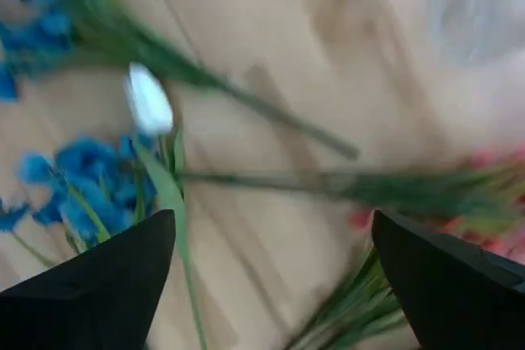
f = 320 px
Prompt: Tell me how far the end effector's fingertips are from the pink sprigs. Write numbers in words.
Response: Eight inches.

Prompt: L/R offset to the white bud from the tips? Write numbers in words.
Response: Three inches to the left.

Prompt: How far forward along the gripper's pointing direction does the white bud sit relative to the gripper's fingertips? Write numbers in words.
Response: Five inches.

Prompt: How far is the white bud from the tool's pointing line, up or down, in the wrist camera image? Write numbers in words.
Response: One inch up.

